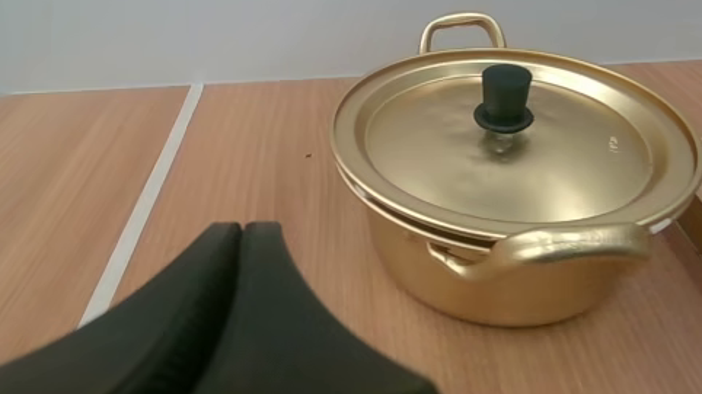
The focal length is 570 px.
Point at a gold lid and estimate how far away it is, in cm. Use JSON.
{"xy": [609, 154], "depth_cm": 25.5}
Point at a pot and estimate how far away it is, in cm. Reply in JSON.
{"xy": [517, 176], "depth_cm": 24.6}
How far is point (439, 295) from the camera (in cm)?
26.2
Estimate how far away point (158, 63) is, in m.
0.505
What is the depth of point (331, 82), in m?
0.494
